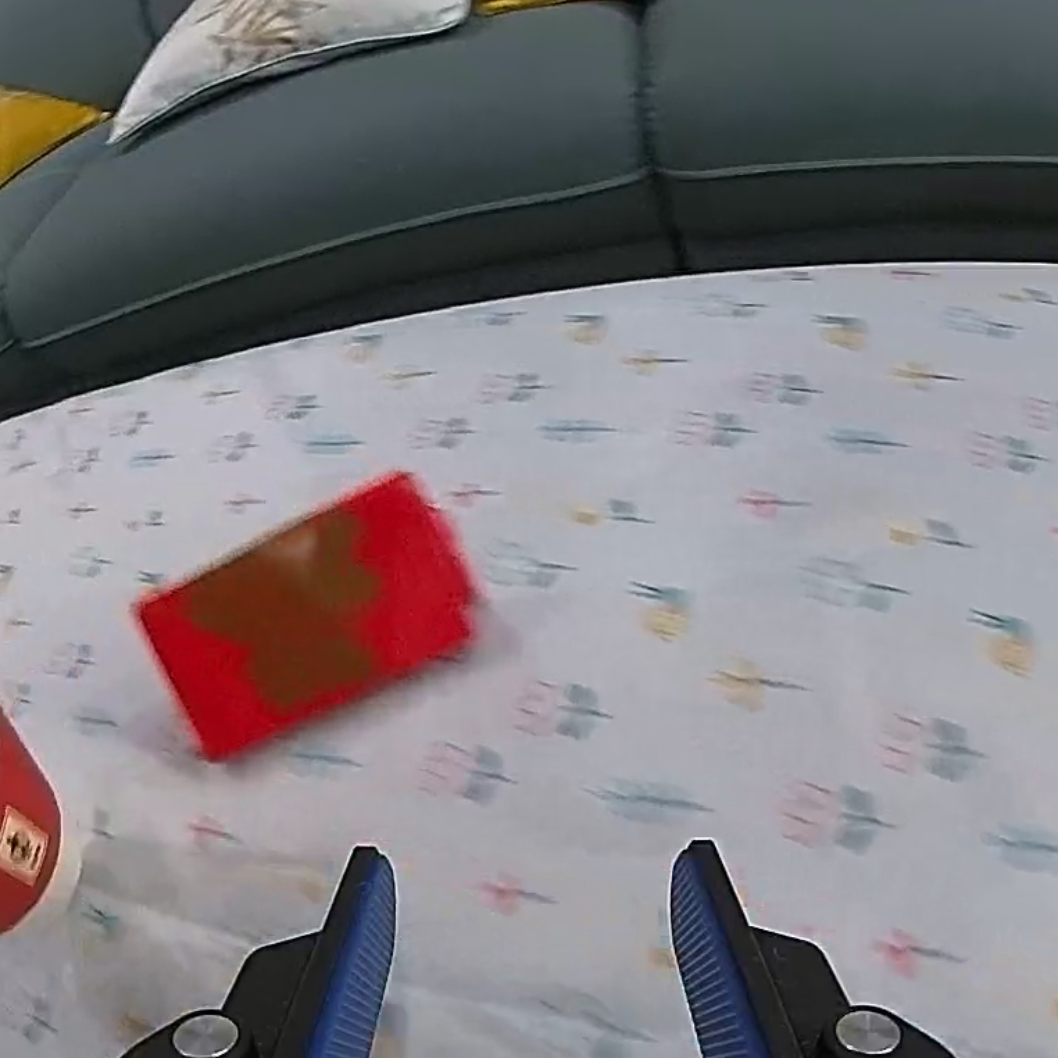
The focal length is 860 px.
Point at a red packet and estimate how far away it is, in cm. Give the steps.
Position in the image: (358, 594)
Edge pixels: (273, 535), (355, 700)
Apparent size = sqrt((355 - 273)^2 + (700 - 535)^2) = 184 px
Real size: about 5.2 cm
Depth = focal length * real size / apparent size = 860 * 5.2 / 184 = 24.3 cm
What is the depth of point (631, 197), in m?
0.640
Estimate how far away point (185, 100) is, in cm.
72.5
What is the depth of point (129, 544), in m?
0.322
